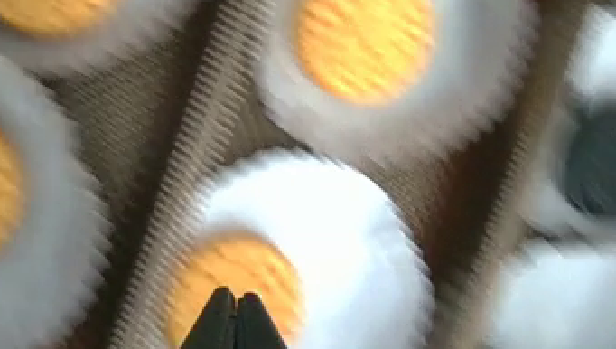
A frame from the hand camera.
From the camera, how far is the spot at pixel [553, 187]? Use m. approximately 0.309 metres
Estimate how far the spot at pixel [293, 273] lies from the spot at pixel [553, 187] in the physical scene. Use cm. approximately 11.3 centimetres
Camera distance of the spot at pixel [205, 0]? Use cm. approximately 24.8 centimetres
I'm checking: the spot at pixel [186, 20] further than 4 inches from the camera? yes
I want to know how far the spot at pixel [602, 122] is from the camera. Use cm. approximately 30.5 centimetres
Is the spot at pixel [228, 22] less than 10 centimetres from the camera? no
